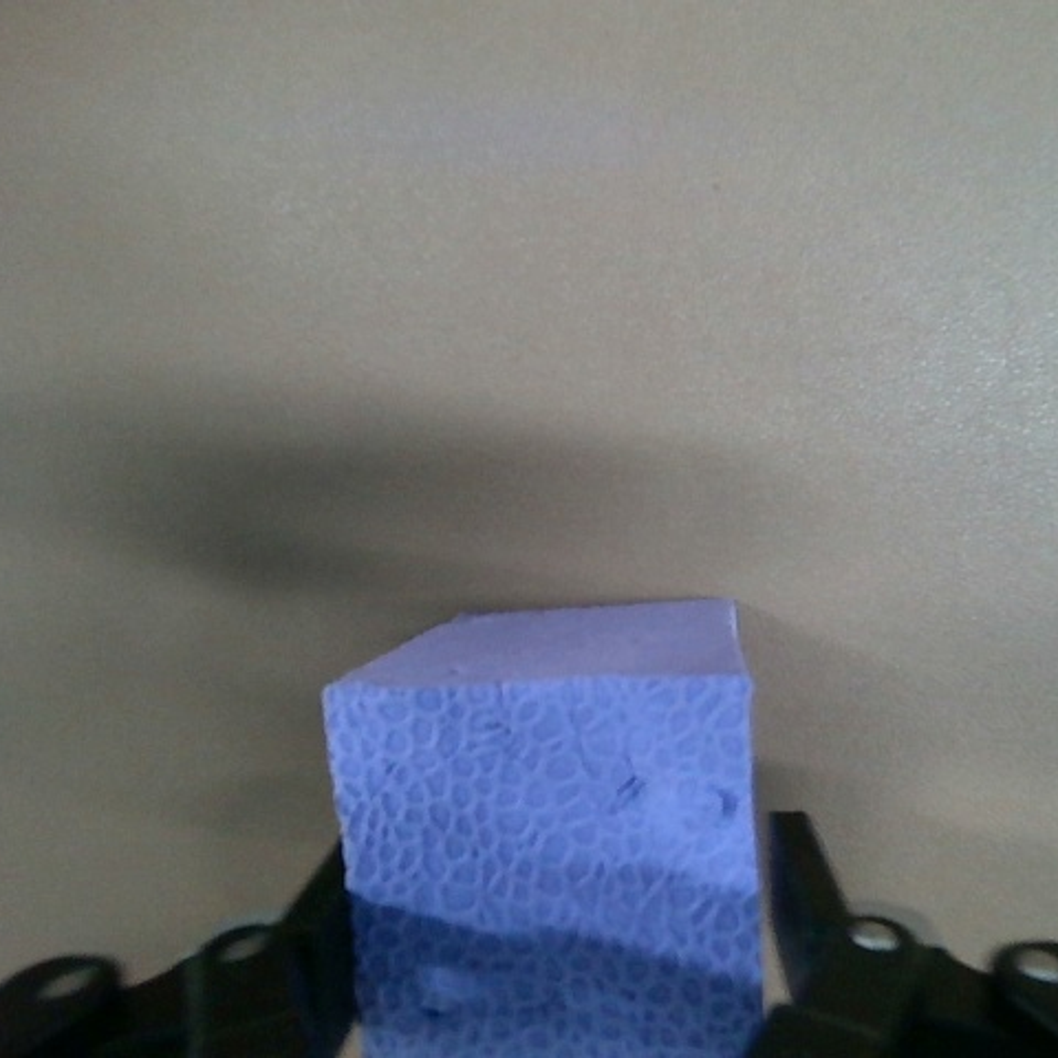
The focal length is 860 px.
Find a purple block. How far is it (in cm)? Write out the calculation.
Pixel: (543, 765)
Edges: (345, 842), (752, 827)
Apparent span = √((752 - 345)² + (842 - 827)²) = 407 px
Physical span ≈ 5.7 cm
Distance from the camera = focal length · physical span / apparent span = 860 · 5.7 / 407 = 12.0 cm
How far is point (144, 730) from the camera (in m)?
0.19
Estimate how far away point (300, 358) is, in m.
0.17
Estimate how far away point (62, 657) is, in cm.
18.5
